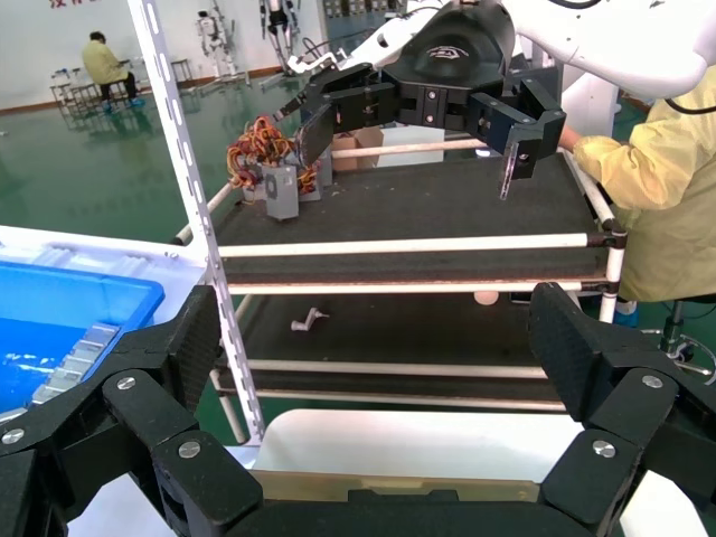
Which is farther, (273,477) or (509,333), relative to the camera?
(509,333)

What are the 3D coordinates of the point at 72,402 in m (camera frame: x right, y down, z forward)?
(-0.060, 0.028, 0.100)

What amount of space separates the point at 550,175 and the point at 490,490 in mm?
1120

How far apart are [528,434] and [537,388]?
2.142ft

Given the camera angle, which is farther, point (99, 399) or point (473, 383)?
point (473, 383)

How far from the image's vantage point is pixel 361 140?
1.801 meters

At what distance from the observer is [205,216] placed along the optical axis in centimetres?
63.2

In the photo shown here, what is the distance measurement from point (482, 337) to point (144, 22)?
1246 millimetres

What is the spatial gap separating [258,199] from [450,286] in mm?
750

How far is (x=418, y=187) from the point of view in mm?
1512

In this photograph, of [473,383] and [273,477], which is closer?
[273,477]

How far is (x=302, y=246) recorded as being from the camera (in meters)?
1.182

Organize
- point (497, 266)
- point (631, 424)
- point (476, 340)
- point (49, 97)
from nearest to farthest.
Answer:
point (631, 424), point (497, 266), point (476, 340), point (49, 97)

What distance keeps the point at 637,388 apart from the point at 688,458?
16mm

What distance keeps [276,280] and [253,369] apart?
381 mm

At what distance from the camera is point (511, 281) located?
1110 millimetres

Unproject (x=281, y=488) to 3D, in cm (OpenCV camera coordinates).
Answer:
(-10.3, 29.5, 64.4)

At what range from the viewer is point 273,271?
1.237 meters

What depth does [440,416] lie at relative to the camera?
78.4cm

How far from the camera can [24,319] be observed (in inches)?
22.14

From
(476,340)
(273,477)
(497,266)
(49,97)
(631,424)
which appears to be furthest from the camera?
(49,97)

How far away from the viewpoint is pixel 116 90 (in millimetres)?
5486

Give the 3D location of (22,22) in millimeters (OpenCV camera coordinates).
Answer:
(-3675, -2696, 5219)
